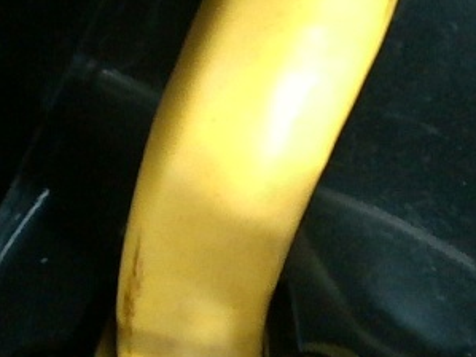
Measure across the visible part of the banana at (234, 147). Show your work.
True size ≈ 3.4 cm
Opposite edges: (155, 122), (319, 174)
Apparent size = √((319 - 155)² + (174 - 122)²) = 172 px
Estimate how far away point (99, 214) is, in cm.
18.6
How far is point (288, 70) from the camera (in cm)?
11.1
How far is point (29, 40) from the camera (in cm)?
15.8
